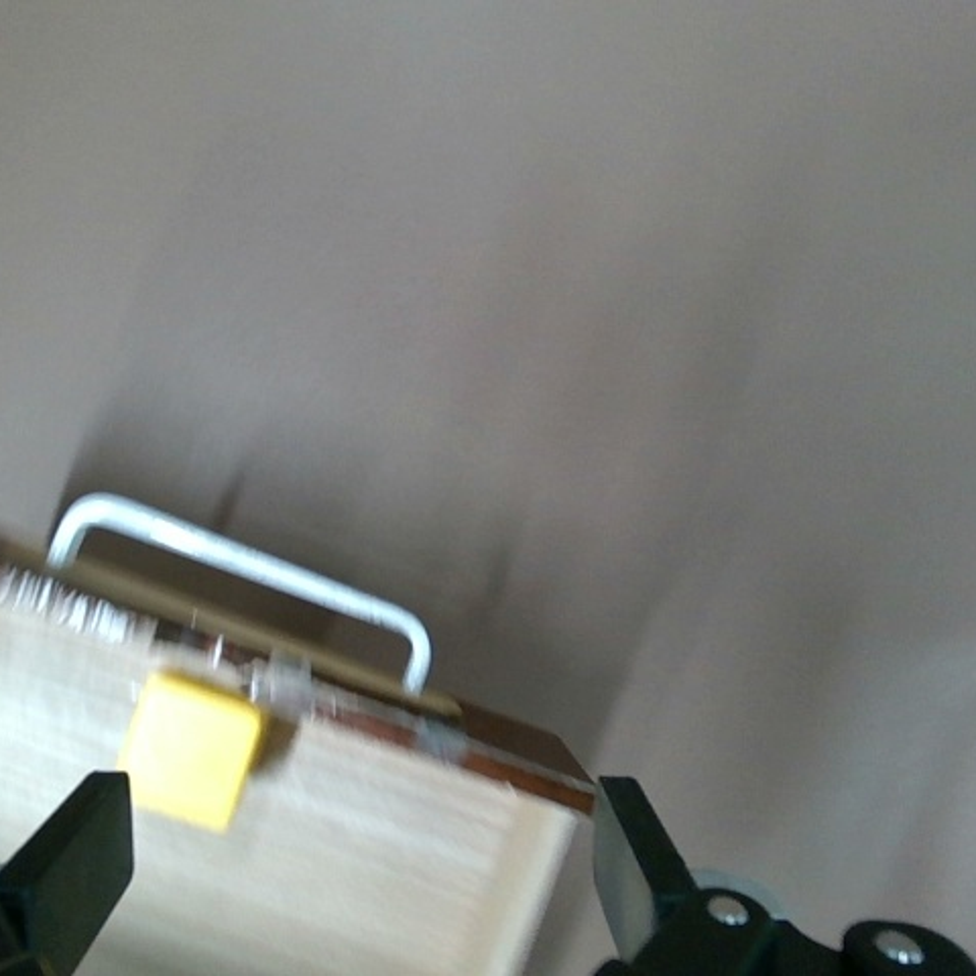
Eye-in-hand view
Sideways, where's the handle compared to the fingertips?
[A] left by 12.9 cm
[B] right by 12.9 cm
A
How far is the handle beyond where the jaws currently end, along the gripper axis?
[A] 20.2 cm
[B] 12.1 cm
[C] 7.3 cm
A
